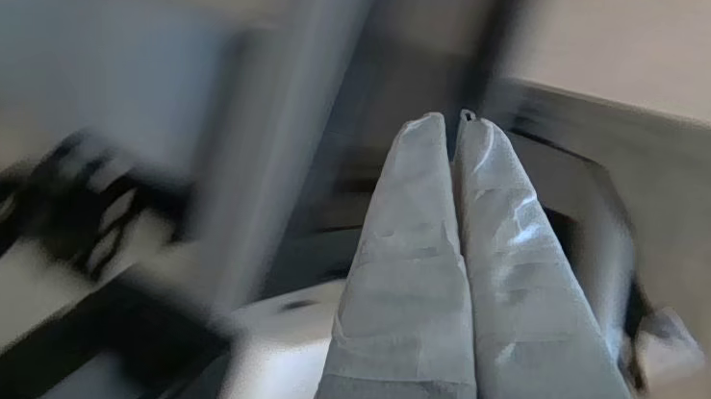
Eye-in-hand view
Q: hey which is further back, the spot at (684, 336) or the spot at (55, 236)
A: the spot at (684, 336)
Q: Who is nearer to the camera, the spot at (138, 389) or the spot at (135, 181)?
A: the spot at (138, 389)
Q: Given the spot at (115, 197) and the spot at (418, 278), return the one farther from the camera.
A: the spot at (115, 197)
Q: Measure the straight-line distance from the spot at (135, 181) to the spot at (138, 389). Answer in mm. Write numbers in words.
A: three hundred sixty-nine millimetres
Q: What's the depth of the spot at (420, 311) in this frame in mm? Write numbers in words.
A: eighty-two millimetres
